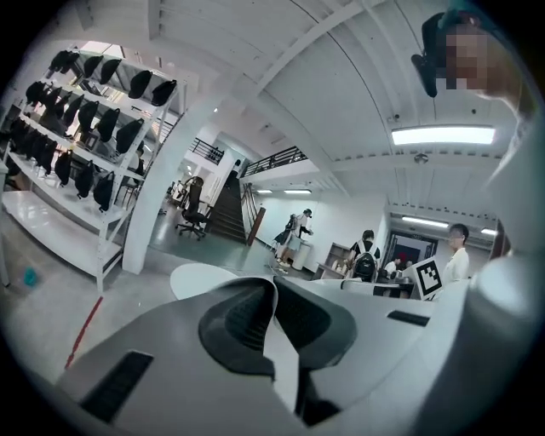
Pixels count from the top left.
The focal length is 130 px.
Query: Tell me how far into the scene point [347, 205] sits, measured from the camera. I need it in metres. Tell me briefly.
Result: Depth: 3.36 m.
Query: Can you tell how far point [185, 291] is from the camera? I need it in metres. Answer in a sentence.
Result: It's about 0.48 m away.
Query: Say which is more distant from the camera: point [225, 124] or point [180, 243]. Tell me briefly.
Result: Farther: point [225, 124]
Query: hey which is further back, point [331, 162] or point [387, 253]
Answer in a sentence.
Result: Point [387, 253] lies farther out.
